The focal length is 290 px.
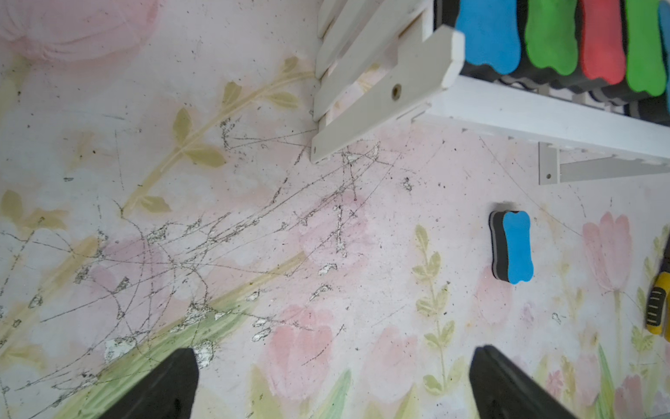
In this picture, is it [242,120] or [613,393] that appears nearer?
[242,120]

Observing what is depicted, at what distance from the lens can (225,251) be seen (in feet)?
0.761

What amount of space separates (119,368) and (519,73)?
30.4 centimetres

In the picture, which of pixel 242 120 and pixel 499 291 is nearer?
pixel 242 120

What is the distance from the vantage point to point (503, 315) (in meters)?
0.328

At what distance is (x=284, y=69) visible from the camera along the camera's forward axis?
250 millimetres

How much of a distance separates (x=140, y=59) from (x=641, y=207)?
2.073 ft

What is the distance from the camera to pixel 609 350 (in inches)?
15.23

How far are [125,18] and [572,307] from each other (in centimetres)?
53.6

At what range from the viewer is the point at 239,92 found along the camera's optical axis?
0.778 ft

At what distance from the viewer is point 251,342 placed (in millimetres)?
238

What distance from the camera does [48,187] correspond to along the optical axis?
195 millimetres

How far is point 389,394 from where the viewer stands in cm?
27.8

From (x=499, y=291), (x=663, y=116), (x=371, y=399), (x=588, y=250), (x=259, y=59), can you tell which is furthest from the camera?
(x=588, y=250)

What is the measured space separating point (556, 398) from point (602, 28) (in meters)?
0.379

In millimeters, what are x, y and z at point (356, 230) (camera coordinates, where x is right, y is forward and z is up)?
(20, 271, -17)

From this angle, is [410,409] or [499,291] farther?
[499,291]

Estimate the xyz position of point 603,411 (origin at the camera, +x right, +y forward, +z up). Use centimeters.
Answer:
(34.3, 38.0, -24.0)

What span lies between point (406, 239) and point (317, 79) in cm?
16.4

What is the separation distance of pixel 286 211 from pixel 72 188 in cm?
14.9

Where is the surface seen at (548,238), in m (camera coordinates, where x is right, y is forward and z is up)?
(0.260, 0.356, -0.032)

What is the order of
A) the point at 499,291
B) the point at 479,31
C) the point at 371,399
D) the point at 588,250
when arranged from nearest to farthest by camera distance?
the point at 479,31
the point at 371,399
the point at 499,291
the point at 588,250

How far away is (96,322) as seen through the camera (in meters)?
0.203
